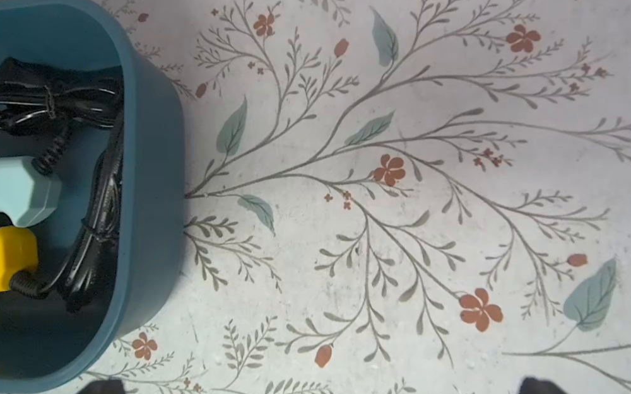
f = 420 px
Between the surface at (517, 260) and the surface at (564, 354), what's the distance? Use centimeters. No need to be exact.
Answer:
~4 centimeters
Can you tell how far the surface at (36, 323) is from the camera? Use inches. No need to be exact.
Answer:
~10 inches
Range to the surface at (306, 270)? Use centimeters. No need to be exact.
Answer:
~23 centimeters
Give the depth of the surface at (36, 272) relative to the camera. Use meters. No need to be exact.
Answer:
~0.25 meters
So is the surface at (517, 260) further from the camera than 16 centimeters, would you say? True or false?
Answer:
true
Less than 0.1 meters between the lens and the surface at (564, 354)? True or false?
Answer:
false
